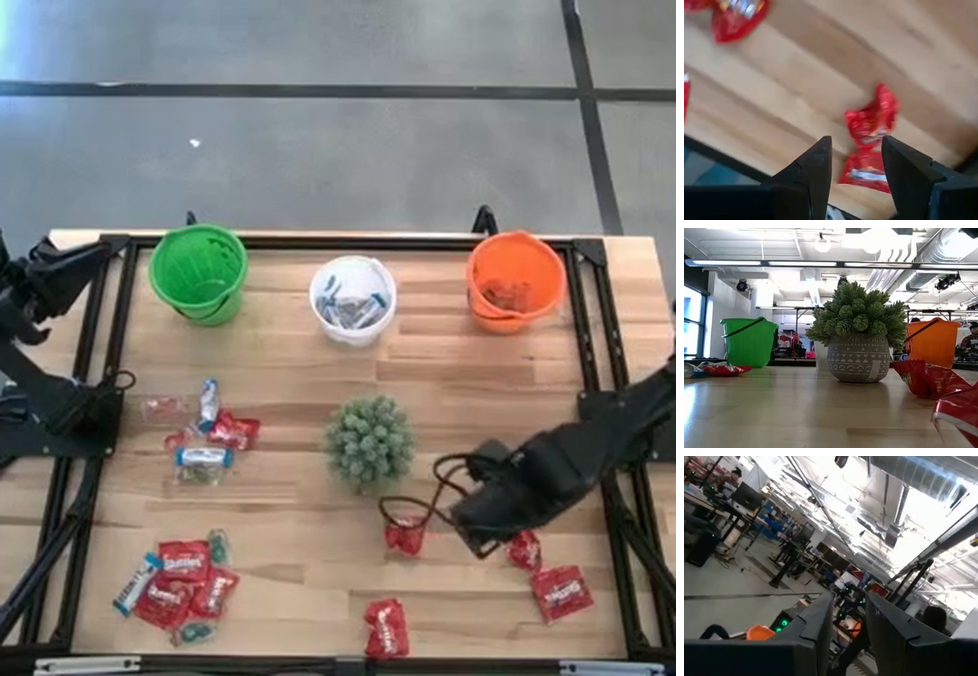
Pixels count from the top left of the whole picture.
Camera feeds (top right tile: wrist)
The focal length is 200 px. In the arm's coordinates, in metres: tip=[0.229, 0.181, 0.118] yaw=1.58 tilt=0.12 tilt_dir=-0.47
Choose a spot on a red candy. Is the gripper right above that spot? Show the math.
Red candy: pixel (871, 125)
Where the gripper would land: (857, 74)
Gap right in the image ≈ 0.018 m
Gap up in the image ≈ -0.052 m
Image right, in the arm's axes = (cos(yaw), sin(yaw)) = (cos(1.58), sin(1.58)) = (-0.009, 1.000)
Image up, in the arm's axes = (-sin(yaw), cos(yaw)) = (-1.000, -0.009)
Move = gap right * image right + gap up * image up = 0.018 * (-0.009, 1.000) + (-0.052) * (-1.000, -0.009) = (0.052, 0.018) m
Goal = tip + move = (0.229, 0.181) + (0.052, 0.018) = (0.281, 0.199) m
Distance to move = sqrt(0.052^2 + 0.018^2) = 0.055 m
Lined up (within 0.02 m)? 0.055 >= 0.02, so no
